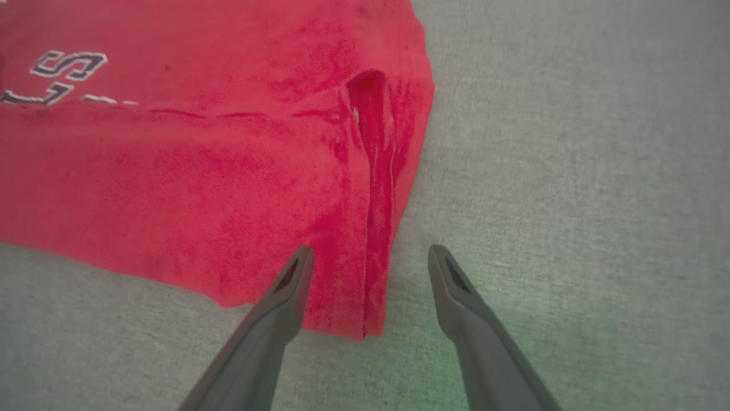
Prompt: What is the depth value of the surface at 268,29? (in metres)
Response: 0.18 metres

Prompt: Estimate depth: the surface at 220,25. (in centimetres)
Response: 19 centimetres

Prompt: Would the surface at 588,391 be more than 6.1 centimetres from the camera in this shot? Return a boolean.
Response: true

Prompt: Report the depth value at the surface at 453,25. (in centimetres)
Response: 18 centimetres

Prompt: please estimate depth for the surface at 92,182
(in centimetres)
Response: 15 centimetres

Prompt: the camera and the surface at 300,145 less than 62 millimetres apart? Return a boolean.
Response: false

